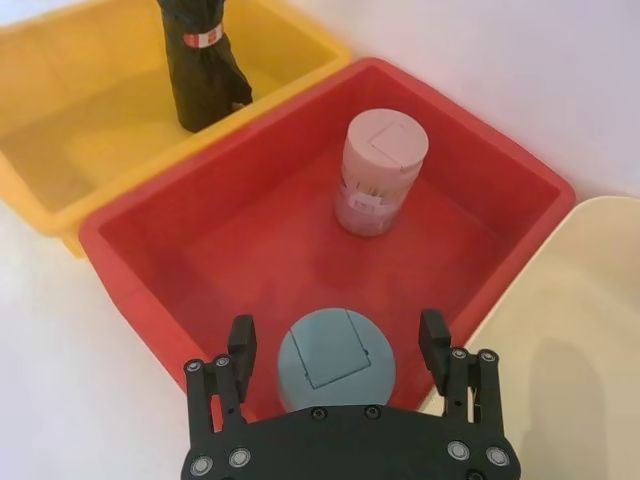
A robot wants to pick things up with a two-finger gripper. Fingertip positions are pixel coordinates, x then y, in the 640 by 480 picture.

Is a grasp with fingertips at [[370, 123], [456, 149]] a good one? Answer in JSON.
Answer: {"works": false, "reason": "slips"}

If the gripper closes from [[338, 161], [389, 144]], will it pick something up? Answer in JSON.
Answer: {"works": false, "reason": "too_narrow"}

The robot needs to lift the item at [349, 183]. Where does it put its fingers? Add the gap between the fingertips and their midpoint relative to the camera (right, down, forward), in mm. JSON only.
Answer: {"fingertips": [[326, 153], [429, 186]], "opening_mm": 71, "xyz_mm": [36, -46, 259]}

